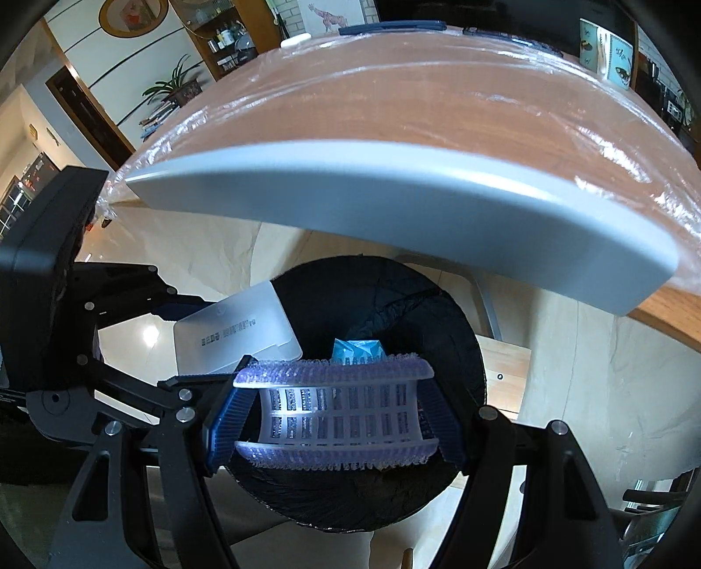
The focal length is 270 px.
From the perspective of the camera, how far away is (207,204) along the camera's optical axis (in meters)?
0.124

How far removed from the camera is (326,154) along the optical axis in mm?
72

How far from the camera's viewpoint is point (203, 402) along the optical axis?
7.9 centimetres

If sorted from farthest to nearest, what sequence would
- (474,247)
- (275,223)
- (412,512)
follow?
(412,512), (275,223), (474,247)

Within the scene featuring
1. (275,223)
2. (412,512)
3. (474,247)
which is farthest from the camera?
(412,512)

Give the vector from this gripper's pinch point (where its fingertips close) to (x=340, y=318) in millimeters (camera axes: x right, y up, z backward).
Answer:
(2, 15, -110)

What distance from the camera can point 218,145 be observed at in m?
0.146

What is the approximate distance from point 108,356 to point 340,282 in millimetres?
1799

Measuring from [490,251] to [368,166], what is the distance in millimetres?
44

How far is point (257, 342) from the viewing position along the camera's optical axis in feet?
0.496

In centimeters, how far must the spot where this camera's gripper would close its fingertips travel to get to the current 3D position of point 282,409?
4.7

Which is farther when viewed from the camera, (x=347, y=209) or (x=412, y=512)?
(x=412, y=512)

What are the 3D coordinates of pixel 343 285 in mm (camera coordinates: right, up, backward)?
(6, 8, -238)

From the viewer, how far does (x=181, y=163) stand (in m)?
0.107

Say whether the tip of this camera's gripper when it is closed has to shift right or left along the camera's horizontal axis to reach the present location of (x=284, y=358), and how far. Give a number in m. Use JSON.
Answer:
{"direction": "left", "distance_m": 0.032}

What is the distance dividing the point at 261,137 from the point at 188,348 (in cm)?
13.6

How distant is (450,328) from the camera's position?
19.6cm

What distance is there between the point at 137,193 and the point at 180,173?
0.293ft

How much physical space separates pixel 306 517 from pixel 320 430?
141mm

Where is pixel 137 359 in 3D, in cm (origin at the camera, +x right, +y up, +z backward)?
(-107.8, -35.1, -113.3)

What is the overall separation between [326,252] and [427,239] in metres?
1.010

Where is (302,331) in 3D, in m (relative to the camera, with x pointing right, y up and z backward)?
(-0.032, -0.034, -0.244)

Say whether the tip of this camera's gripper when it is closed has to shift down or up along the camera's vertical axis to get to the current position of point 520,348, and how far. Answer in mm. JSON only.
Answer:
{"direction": "down", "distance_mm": 56}

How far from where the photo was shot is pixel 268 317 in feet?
0.525

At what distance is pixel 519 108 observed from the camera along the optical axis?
0.092 metres

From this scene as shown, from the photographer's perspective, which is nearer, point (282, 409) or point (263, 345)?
point (282, 409)

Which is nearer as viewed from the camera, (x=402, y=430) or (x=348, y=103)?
(x=402, y=430)
